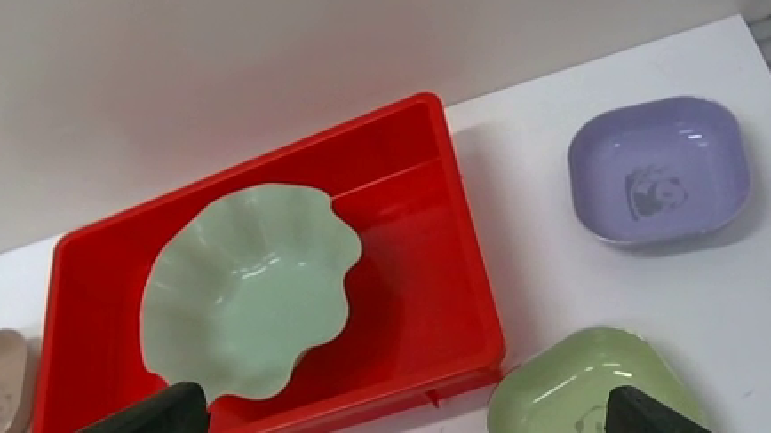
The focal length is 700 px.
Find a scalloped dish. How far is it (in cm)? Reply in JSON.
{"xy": [246, 293], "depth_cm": 70.0}
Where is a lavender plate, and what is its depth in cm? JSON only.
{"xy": [659, 169], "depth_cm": 62.1}
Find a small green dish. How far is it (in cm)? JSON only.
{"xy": [549, 405], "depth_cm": 55.6}
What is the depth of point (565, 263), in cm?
61.2
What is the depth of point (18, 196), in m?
0.789
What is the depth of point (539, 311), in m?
0.600
